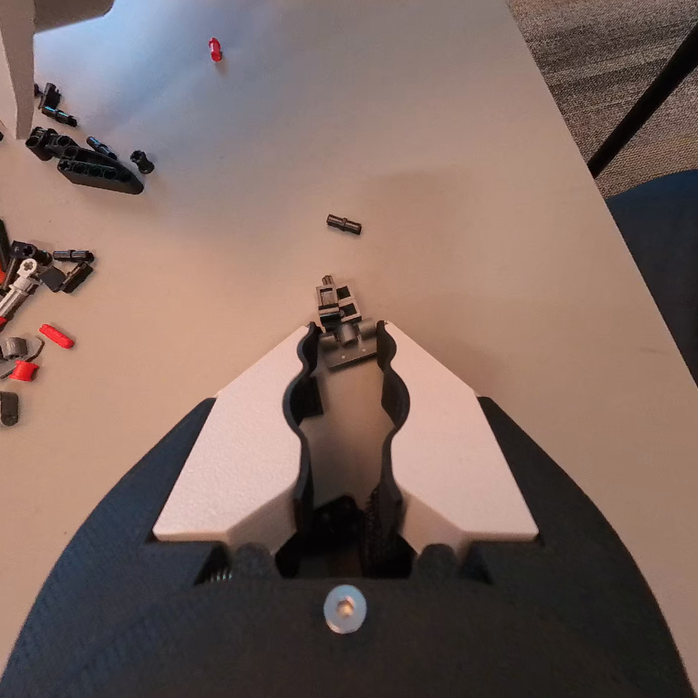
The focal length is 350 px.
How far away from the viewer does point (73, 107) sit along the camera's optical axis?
19.3 centimetres

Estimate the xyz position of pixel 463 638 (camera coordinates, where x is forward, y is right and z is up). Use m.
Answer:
(0.044, 0.015, -0.038)

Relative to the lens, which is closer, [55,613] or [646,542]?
[55,613]

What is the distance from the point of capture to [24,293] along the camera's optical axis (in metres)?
0.16

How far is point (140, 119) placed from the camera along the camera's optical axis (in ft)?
0.62

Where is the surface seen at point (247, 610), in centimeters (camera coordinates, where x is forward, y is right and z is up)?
(4.7, -1.4, -3.6)

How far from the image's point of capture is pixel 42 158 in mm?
182

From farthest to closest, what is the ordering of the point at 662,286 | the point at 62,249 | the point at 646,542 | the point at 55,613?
1. the point at 662,286
2. the point at 62,249
3. the point at 646,542
4. the point at 55,613

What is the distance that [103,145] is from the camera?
180 millimetres

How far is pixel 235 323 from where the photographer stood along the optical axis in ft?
0.52

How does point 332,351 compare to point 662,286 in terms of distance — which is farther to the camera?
point 662,286

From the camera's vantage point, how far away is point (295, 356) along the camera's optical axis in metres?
0.11

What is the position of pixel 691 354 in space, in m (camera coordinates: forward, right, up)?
(0.218, 0.211, -0.004)

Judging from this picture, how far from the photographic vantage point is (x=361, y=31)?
7.87 inches

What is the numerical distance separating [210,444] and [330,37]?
22.6cm

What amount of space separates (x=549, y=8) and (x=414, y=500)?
5.635ft

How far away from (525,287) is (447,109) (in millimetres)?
101

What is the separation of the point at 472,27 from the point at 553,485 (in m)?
0.24

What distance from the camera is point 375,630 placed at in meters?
0.04

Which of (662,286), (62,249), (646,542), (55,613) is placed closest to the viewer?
(55,613)
